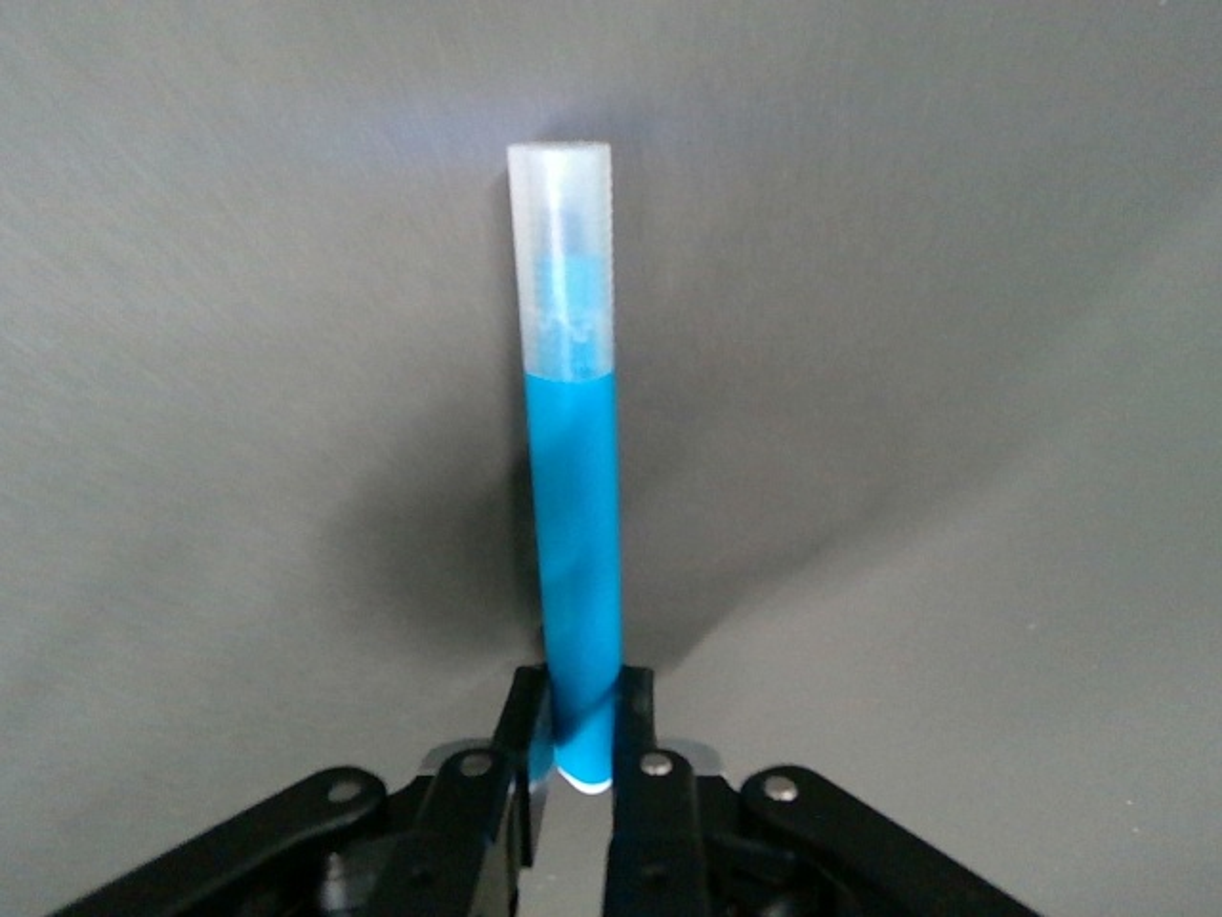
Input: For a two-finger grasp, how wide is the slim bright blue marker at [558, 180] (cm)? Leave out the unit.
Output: 1.5
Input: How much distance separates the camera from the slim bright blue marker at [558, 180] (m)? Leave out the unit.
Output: 0.106
